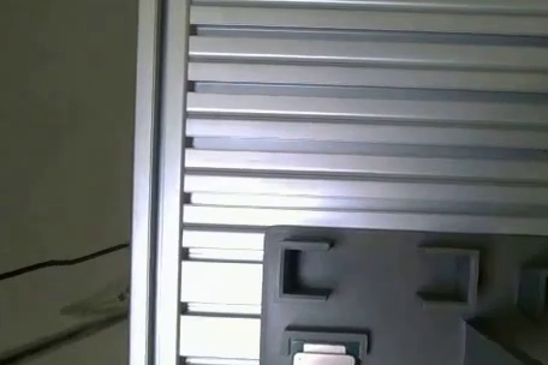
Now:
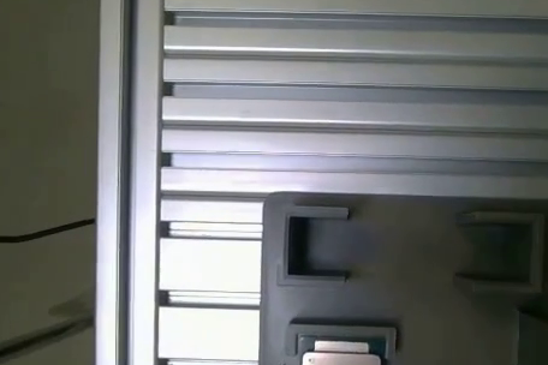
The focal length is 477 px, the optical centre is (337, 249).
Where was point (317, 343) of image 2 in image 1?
[306, 346]
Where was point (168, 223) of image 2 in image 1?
[188, 249]
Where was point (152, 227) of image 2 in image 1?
[175, 252]
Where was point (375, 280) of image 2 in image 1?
[353, 296]
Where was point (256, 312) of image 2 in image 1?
[258, 321]
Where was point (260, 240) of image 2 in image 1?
[261, 263]
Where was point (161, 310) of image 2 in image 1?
[182, 318]
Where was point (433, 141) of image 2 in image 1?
[401, 186]
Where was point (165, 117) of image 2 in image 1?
[187, 164]
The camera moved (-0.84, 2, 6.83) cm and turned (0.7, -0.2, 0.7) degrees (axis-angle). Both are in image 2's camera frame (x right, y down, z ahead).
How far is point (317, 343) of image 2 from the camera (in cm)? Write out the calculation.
Match in image 1: (306, 346)
Lens distortion: small
Without the rotation = (306, 346) rotated by (-0.7, 0.2, -0.7) degrees = (309, 352)
Parallax in y = 352 - 343 = 9 px, too small to triangulate
Depth by eye: about 25.2 cm
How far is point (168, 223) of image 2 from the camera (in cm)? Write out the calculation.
Match in image 1: (188, 249)
Lens distortion: small
Without the rotation = (188, 249) rotated by (-0.7, 0.2, -0.7) degrees = (190, 257)
Parallax in y = 257 - 223 = 34 px
Pixels from centre = 257 - 249 = 8 px
Depth = (focal length * move down - pixels from centre * move ahead) / parallax = (477 * 2 - 8 * 6.83) / 34 = (954 - 54.64) / 34 = 899.36 / 34 = 26.5 cm
